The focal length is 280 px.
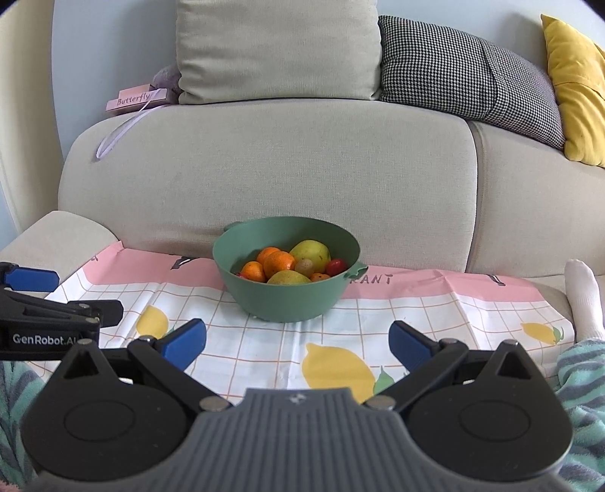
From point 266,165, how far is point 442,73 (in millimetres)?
393

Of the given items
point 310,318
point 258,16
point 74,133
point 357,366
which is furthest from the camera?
point 74,133

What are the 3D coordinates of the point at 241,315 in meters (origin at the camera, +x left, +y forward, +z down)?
(0.080, 0.366, 0.081)

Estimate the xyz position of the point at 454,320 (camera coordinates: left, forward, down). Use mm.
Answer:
(-207, 336, 89)

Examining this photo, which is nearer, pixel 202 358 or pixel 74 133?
pixel 202 358

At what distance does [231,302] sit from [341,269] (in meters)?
0.162

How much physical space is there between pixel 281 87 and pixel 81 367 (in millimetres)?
532

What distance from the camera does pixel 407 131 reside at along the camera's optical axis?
449 millimetres

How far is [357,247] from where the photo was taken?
14.79 inches

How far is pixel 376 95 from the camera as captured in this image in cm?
49.8

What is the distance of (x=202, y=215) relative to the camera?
1.626 feet

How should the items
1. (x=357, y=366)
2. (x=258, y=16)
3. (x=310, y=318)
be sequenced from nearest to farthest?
(x=357, y=366) → (x=310, y=318) → (x=258, y=16)

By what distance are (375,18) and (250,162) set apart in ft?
1.348

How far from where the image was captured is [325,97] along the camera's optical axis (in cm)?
48.2

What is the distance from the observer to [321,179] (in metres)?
0.467

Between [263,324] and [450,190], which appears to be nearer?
[263,324]

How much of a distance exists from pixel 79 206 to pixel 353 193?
624 millimetres

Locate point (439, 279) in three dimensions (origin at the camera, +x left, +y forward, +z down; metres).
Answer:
(-0.224, 0.417, 0.040)

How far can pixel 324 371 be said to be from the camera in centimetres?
29.2

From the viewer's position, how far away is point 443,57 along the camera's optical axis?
16.11 inches

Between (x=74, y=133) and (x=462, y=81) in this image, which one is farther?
(x=74, y=133)

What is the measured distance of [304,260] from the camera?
37.8cm

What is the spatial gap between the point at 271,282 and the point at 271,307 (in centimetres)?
3.7
